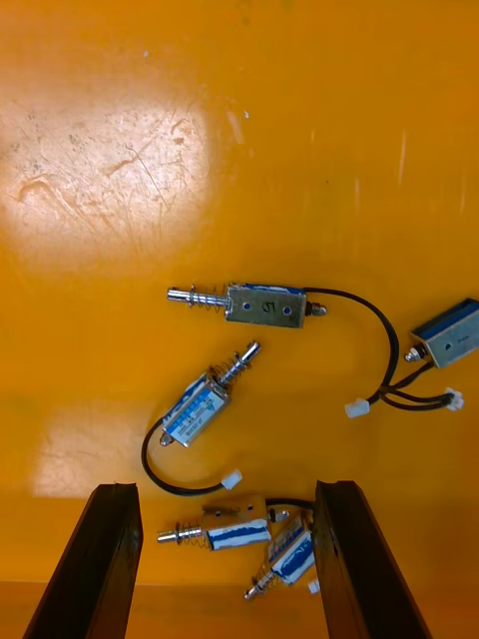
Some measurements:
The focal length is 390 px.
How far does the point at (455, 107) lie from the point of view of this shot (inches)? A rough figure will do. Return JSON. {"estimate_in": 6}
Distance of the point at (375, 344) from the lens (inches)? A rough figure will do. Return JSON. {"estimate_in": 7}
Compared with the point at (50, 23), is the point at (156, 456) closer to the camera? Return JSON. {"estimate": false}
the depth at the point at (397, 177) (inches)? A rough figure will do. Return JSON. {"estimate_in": 6}
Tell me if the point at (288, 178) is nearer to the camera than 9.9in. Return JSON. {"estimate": true}
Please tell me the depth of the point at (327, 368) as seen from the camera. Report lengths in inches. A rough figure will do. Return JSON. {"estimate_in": 7}
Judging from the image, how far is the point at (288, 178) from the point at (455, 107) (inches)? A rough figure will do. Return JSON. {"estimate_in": 3}
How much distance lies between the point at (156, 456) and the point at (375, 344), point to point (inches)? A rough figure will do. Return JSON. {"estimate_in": 4}
